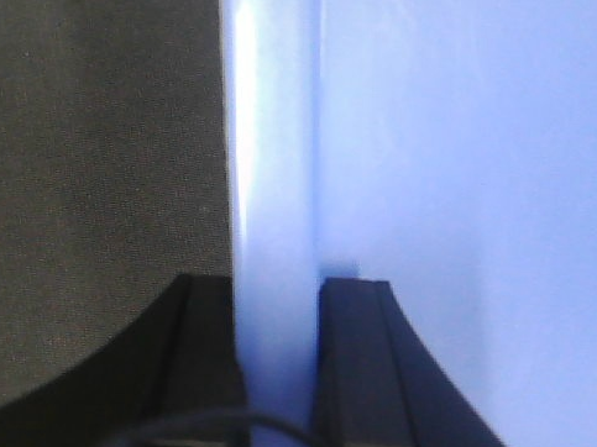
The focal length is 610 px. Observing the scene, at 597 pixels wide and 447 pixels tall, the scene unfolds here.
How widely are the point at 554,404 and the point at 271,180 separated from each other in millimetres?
107

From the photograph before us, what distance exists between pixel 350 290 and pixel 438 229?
0.048 metres

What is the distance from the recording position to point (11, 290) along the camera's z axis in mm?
314

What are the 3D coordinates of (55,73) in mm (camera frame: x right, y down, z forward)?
(-134, -83, 327)

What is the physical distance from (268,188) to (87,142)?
255 mm

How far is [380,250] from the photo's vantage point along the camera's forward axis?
14.6cm

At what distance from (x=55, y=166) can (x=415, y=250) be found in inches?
9.41

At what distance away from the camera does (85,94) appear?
1.072ft

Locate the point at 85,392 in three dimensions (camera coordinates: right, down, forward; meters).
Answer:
(-0.025, 0.020, 0.073)

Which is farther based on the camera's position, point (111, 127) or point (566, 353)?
point (111, 127)

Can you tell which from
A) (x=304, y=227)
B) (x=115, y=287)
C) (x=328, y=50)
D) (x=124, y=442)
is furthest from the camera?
(x=115, y=287)

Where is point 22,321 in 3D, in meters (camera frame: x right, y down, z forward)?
(-0.142, 0.051, 0.314)

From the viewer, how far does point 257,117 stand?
9.7cm

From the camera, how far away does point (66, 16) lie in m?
0.329

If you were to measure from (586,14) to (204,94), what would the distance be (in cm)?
22.0

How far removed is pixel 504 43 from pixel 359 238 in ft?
0.182

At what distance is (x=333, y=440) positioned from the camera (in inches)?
2.98

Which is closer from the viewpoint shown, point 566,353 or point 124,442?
point 124,442

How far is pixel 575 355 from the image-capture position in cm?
15.8

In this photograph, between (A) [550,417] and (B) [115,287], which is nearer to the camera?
(A) [550,417]

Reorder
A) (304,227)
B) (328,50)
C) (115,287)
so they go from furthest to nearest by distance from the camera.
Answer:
(115,287), (328,50), (304,227)

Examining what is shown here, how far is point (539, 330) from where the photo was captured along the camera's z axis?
0.510 feet

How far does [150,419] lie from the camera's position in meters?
0.070
